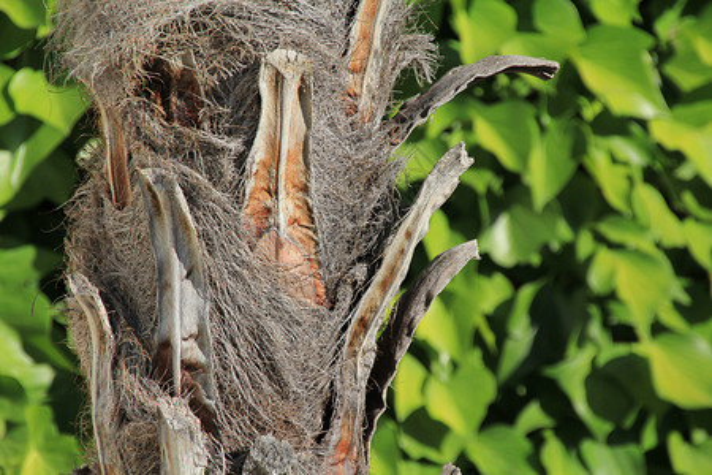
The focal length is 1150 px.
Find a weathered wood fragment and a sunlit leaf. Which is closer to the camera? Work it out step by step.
Weathered wood fragment: pixel (181, 296), depth: about 68.0 cm
Sunlit leaf: pixel (576, 387), depth: about 98.2 cm
Depths: 68.0 < 98.2
Answer: weathered wood fragment
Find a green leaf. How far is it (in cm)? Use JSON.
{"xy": [518, 331], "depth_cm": 96.9}
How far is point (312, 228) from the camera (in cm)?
71.6
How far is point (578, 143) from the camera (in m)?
0.939
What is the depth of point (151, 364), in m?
0.691
